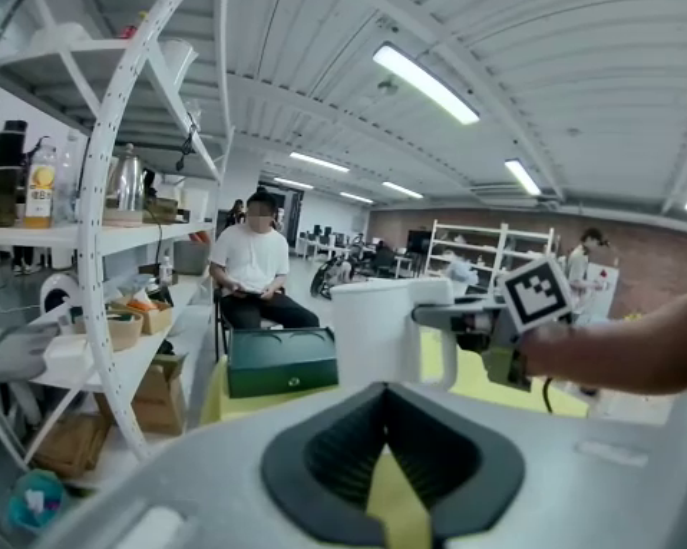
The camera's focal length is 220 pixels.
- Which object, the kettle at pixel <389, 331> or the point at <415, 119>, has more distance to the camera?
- the point at <415, 119>
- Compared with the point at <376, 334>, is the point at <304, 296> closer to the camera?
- no
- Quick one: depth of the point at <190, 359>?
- ~126 cm
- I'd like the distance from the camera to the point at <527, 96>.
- ~133 cm
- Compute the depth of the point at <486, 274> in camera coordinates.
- ~400 cm
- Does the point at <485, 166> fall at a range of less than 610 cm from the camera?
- yes
